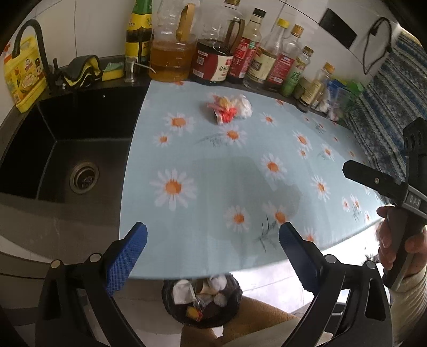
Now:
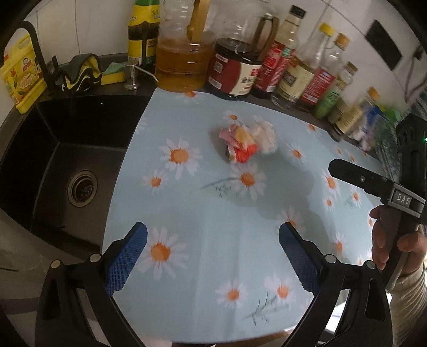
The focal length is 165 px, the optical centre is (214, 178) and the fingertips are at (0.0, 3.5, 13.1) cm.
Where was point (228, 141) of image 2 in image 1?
[214, 108]
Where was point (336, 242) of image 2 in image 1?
[316, 182]
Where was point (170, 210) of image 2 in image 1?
[178, 156]
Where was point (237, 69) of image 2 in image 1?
[215, 61]
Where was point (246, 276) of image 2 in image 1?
[246, 203]
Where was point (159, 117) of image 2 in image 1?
[158, 99]
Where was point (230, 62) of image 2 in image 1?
[209, 56]
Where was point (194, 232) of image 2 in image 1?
[198, 170]
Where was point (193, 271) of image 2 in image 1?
[201, 202]
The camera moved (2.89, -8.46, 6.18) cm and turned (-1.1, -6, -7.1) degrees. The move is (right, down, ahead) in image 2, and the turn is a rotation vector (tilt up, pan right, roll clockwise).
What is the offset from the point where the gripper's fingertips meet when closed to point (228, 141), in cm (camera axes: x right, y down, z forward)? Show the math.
Same point in image 1: (214, 108)
Lens distortion: too large to triangulate
Depth ≈ 23.3 cm
Right of the camera = (x - centre x) * depth / focal length = (228 - 214) * 23.3 / 165 = 2.0 cm
Down from the camera = (y - centre y) * depth / focal length = (141 - 178) * 23.3 / 165 = -5.2 cm
From the fingertips = (right, down, depth) - fingertips = (2.0, -5.2, 23.3) - (0.0, 3.5, 13.1) = (2.0, -8.7, 10.2) cm
Between the fingers? no
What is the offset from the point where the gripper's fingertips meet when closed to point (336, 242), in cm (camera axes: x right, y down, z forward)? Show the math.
Same point in image 1: (316, 182)
Lens distortion: too large to triangulate
Depth ≈ 22.8 cm
Right of the camera ≈ 22.7 cm
Down from the camera ≈ 11.9 cm
From the fingertips = (right, down, depth) - fingertips = (22.7, 11.9, 22.8) - (0.0, 3.5, 13.1) = (22.7, 8.4, 9.7) cm
Between the fingers? no
